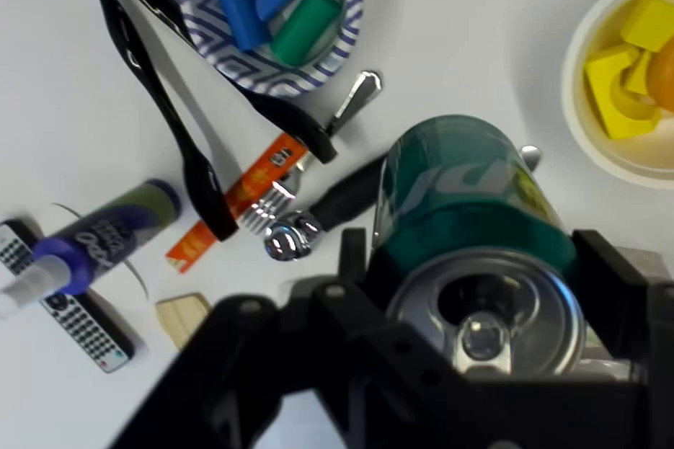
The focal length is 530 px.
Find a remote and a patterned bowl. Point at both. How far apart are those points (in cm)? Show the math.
Remote: pixel (88, 329), depth ≈ 60.4 cm
Patterned bowl: pixel (348, 16), depth ≈ 39.6 cm
Offset in the image plane ≈ 41.8 cm
Depth offset = 60.4 - 39.6 = 20.8 cm
Distance = √(offset in the image plane² + depth offset²) = √(41.8² + 20.8²) = 46.7 cm
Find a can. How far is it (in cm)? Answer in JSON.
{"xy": [459, 174], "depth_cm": 16.2}
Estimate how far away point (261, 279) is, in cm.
55.6
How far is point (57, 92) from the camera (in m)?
0.526
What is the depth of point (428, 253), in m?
0.138
